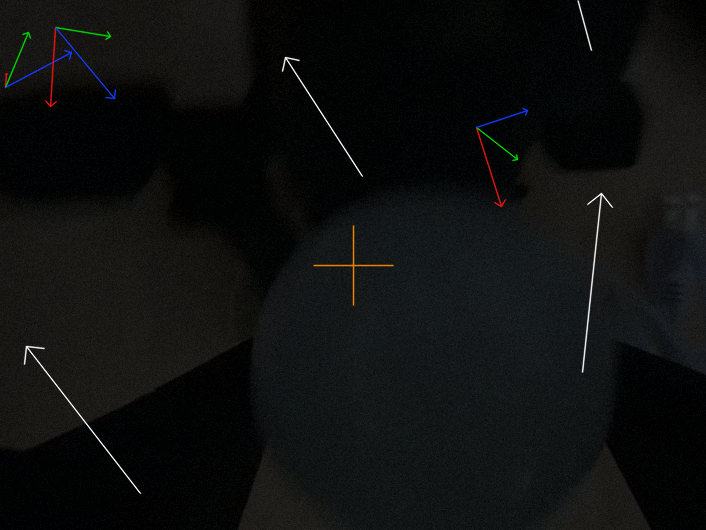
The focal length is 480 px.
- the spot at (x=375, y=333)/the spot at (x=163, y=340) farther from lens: The spot at (x=163, y=340)
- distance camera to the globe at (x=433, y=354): 7 centimetres
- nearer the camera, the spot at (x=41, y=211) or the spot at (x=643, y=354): The spot at (x=643, y=354)
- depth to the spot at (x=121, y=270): 21 centimetres
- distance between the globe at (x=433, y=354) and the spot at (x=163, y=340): 17 centimetres
